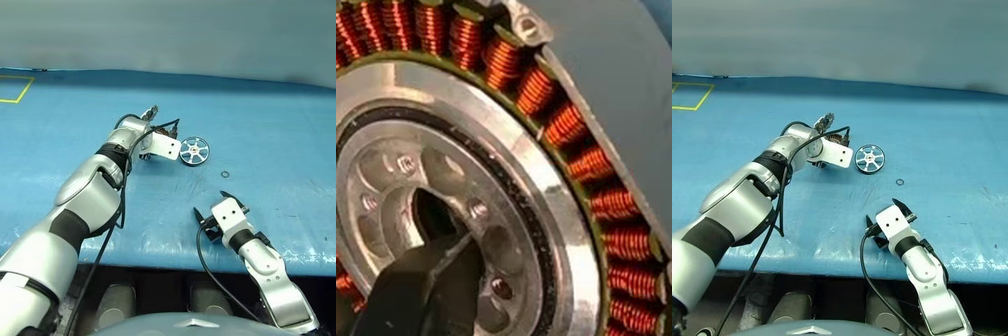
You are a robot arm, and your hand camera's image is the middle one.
> How far is point (371,42) from where the picture was taken? Round it. Reply in plain English.
The camera is separated from point (371,42) by 11 cm.
> Depth to the motor housing at (468,223), please. Round it. Reply in plain English.
The motor housing at (468,223) is at a depth of 11 cm.
> Work out how far point (503,58) is from the camera's viewpoint. Round it. Reply in plain English.
From where the picture was taken, point (503,58) is about 9 cm away.
> Report the depth value at point (451,107). Round it. Reply in plain English.
Point (451,107) has a depth from the camera of 10 cm.
> From the camera's point of view, is point (586,54) more than 10 cm away? Yes or no?
No.
> How far off is point (503,58) from the motor housing at (468,223)? Round it. Reply in plain English.
The segment joining the motor housing at (468,223) and point (503,58) has a length of 3 cm.
